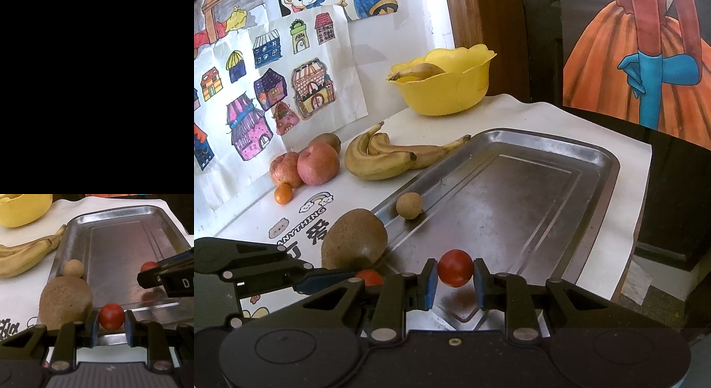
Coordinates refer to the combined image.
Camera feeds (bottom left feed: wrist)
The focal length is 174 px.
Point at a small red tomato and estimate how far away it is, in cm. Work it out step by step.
Location: (111, 316)
Opposite edges: (111, 303), (111, 330)
Apparent size = 330 − 303 = 27 px
True size ≈ 2.3 cm
Distance = focal length × true size ÷ apparent size = 174 × 2.3 ÷ 27 = 14.8 cm
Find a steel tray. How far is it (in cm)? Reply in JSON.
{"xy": [124, 220], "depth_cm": 35.4}
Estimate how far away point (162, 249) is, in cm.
26.8
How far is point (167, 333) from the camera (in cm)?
9.0
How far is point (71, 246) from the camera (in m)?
0.298
